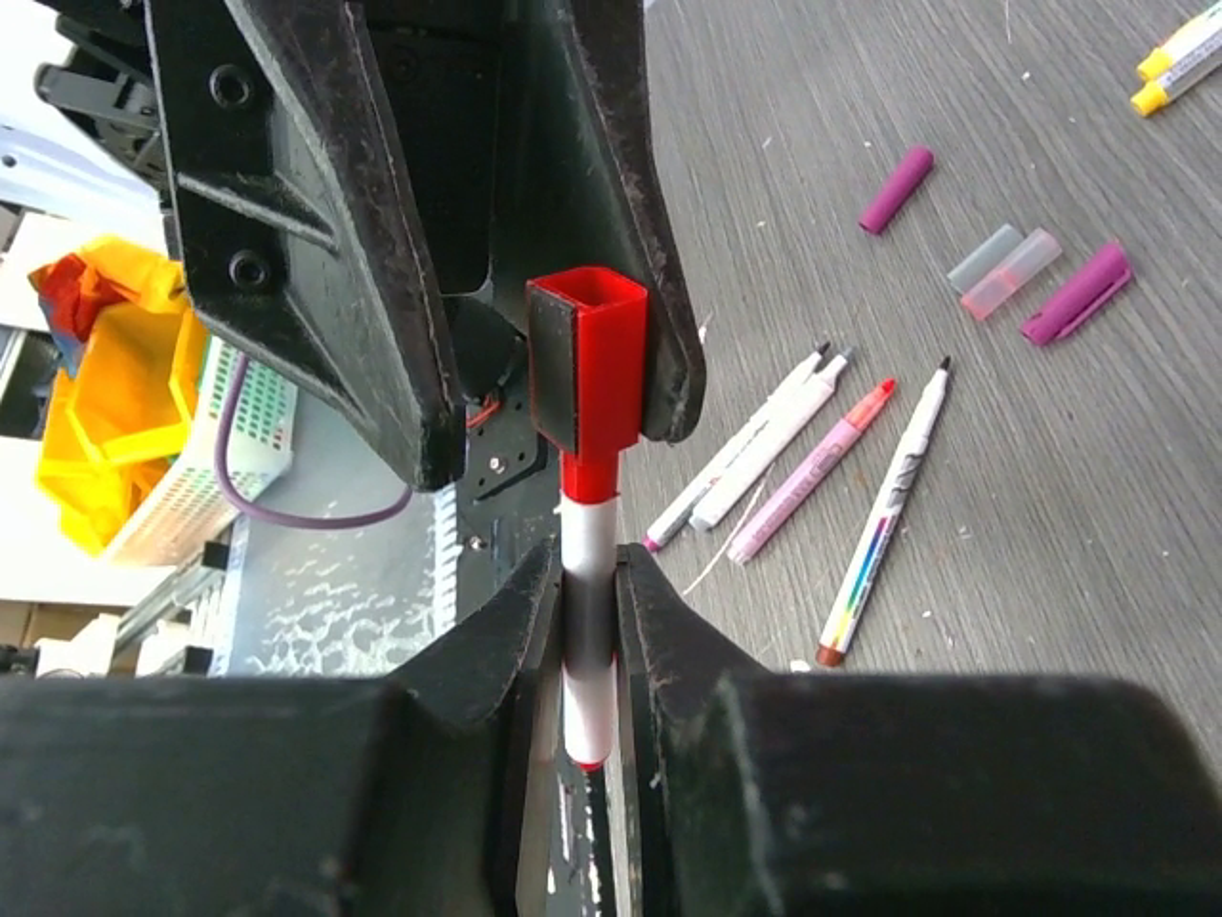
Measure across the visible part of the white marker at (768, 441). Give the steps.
Actual size ≈ 10.9 cm
Edge pixels: (694, 526), (851, 349)
Apparent size = √((851 − 694)² + (526 − 349)²) = 237 px
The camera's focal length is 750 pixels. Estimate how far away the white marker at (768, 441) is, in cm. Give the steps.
Depth = focal length × actual size ÷ apparent size = 750 × 10.9 ÷ 237 = 34.5 cm
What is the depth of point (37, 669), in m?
0.89
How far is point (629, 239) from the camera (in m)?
0.11
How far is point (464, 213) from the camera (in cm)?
15.6
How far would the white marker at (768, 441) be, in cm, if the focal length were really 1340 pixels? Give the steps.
Depth = focal length × actual size ÷ apparent size = 1340 × 10.9 ÷ 237 = 61.6 cm
